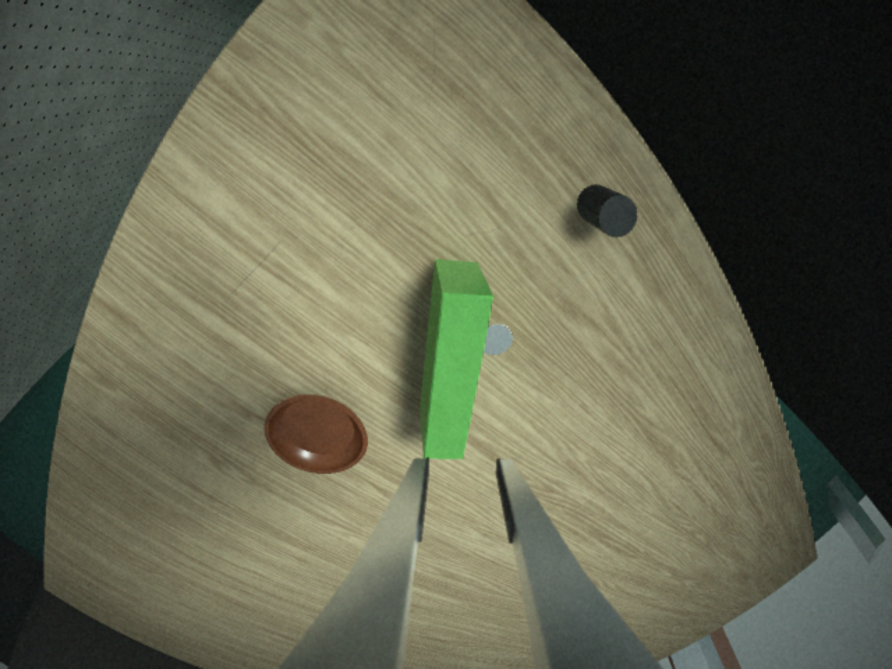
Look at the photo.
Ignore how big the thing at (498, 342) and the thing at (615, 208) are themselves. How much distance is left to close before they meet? About 81 mm.
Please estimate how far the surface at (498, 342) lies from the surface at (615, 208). About 111 mm.
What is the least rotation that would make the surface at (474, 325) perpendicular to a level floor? About 90°.
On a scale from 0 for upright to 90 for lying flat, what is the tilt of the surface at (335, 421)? About 90°.
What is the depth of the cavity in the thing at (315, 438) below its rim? About 11 mm.
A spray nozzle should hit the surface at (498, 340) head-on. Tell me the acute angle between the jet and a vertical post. About 0°.
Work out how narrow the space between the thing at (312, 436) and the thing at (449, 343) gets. About 38 mm.
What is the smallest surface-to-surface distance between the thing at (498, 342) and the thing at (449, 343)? About 8 mm.
